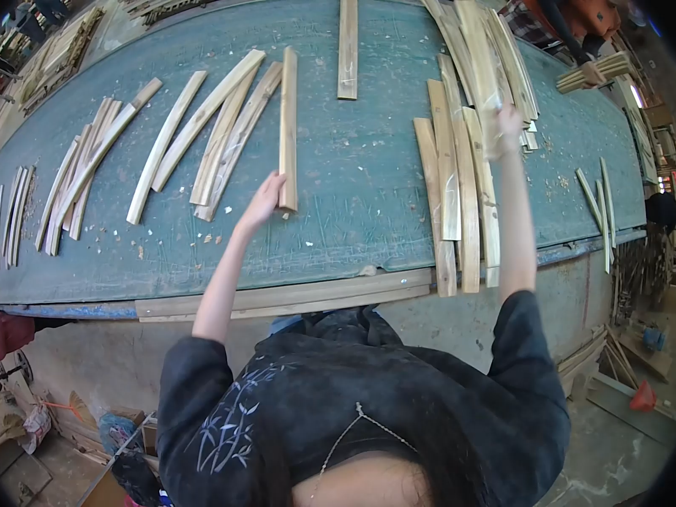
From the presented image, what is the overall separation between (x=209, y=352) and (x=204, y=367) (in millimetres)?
39

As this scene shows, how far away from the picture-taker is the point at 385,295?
55.7 cm

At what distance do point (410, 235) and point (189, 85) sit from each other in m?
0.651

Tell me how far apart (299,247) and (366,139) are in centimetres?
28.3

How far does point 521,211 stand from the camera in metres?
0.302

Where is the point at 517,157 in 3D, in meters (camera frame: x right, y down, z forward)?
(0.272, -0.145, 0.302)

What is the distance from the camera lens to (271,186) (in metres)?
0.402

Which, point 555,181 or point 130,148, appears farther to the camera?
point 555,181

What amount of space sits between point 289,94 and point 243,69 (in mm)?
173

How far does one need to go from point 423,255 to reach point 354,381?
15.00 inches

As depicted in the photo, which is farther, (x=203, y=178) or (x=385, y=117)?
(x=385, y=117)

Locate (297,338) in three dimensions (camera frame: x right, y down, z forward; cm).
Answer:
(-5.4, 11.4, 33.2)

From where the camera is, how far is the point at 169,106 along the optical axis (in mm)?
477

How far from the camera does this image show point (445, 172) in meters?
0.518

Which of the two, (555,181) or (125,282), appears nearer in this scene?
(125,282)

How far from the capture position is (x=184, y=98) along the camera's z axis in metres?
0.468

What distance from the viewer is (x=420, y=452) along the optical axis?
0.129m

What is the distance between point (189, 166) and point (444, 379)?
0.612 metres

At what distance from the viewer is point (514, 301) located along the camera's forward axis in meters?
0.267

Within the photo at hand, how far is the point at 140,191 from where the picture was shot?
46.0cm

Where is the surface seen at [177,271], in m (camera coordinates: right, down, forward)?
(-0.345, 0.038, 0.482)
